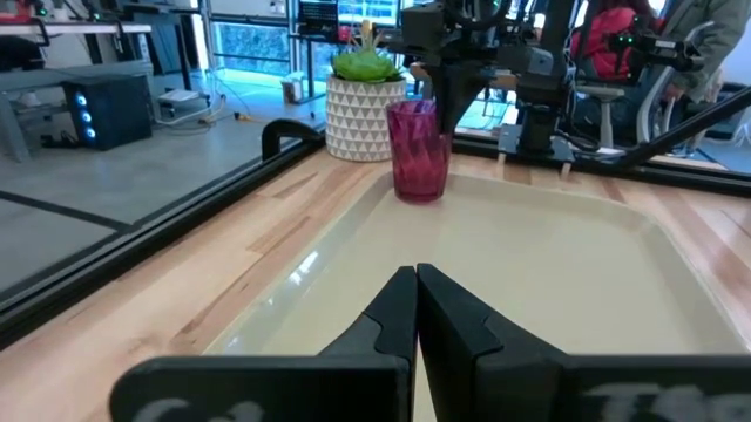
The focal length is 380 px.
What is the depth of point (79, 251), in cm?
177.4
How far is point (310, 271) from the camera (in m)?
0.341
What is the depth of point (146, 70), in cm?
328.7
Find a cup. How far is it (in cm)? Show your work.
Location: (419, 149)
Opposite edges: (416, 100), (426, 201)
Apparent span = sqrt((426 - 416)^2 + (201 - 100)^2) = 101 px
Real span: about 13.0 cm
Depth = focal length * real span / apparent span = 380 * 13.0 / 101 = 48.9 cm
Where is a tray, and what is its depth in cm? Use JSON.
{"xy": [552, 270], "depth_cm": 38.3}
